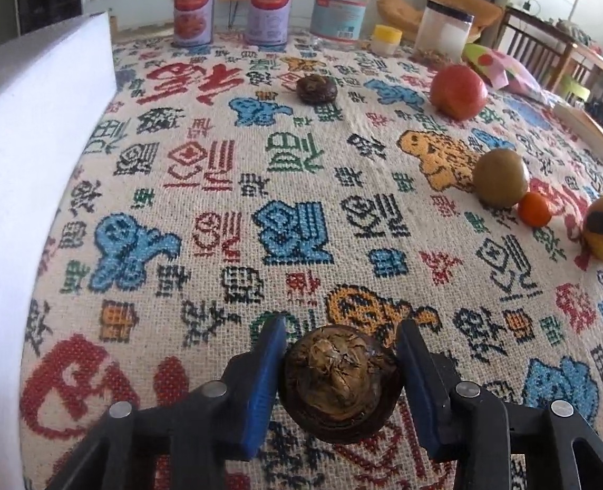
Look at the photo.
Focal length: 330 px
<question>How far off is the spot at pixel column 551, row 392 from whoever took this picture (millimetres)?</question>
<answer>134 mm</answer>
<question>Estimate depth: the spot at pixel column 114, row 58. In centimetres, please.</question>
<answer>37.6 cm</answer>
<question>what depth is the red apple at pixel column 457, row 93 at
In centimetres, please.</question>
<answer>29.3 cm</answer>
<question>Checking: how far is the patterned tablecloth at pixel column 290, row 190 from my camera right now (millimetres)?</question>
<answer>216 mm</answer>
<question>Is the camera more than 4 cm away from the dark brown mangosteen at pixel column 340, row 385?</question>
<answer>Yes</answer>
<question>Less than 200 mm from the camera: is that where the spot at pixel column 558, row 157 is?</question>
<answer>No</answer>
